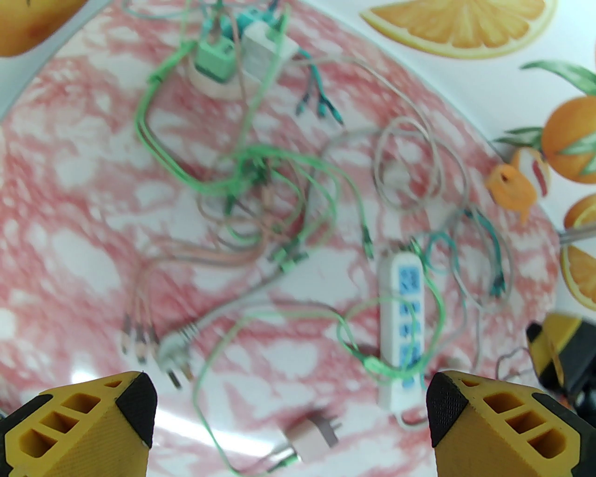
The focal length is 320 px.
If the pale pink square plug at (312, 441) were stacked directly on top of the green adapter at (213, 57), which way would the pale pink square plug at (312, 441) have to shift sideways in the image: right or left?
left
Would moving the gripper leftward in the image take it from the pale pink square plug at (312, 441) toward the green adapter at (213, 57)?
yes
